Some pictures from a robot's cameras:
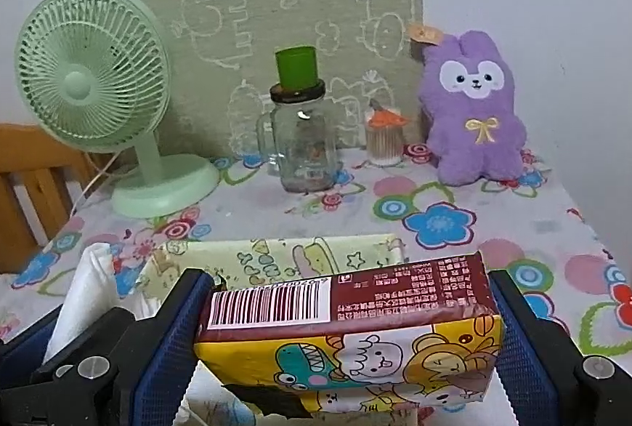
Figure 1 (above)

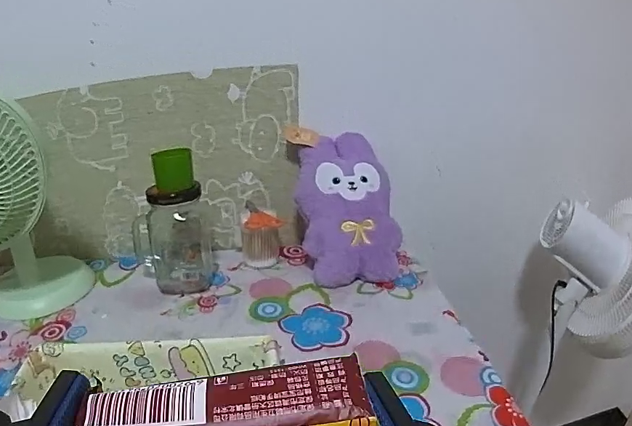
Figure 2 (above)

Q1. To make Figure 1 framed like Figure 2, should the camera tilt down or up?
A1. up

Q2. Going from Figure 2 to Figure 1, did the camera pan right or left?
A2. left

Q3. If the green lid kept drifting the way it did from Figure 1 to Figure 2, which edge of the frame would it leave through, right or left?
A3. left

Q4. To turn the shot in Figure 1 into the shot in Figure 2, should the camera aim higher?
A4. yes

